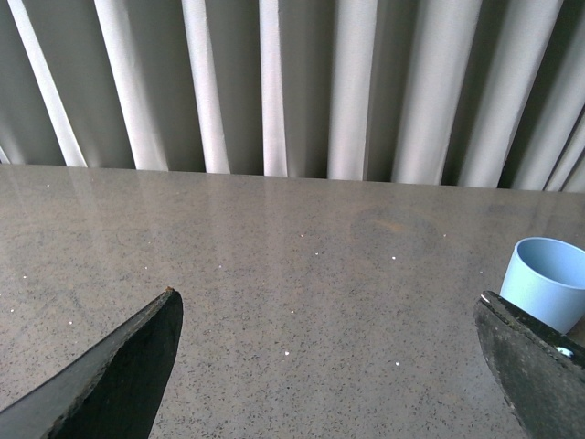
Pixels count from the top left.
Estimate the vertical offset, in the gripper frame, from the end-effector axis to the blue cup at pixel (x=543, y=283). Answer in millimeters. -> It's 142 mm down.
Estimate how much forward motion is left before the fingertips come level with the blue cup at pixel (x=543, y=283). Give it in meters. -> 0.180 m along the approach axis.
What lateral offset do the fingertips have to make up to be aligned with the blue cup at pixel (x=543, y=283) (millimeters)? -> Should be 220 mm right.
